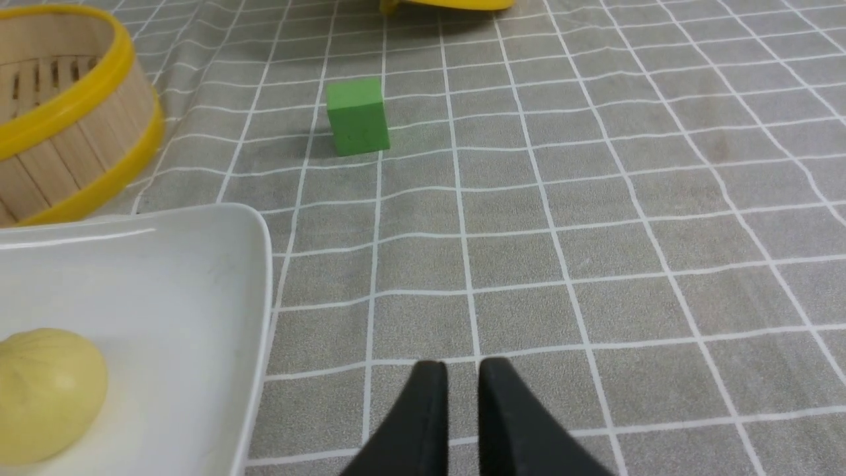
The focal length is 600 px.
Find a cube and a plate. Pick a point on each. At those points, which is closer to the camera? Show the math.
Cube: at (353, 96), depth ≈ 38.4 cm
Plate: at (151, 281), depth ≈ 30.7 cm
Compare the depths: 30.7 < 38.4
Closer: plate
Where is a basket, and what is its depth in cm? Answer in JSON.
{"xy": [80, 111], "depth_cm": 35.1}
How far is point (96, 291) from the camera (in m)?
0.305
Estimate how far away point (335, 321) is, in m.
0.290
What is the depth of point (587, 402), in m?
0.246
